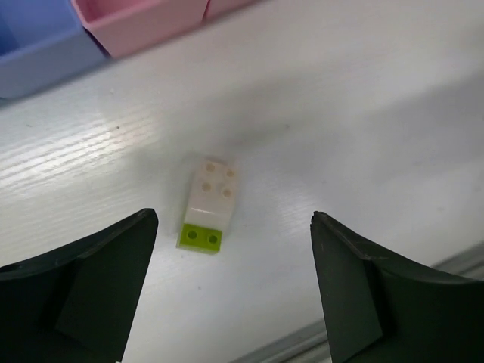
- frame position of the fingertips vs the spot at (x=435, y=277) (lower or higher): higher
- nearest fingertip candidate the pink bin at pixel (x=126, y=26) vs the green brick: the green brick
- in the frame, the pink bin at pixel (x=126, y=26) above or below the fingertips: above
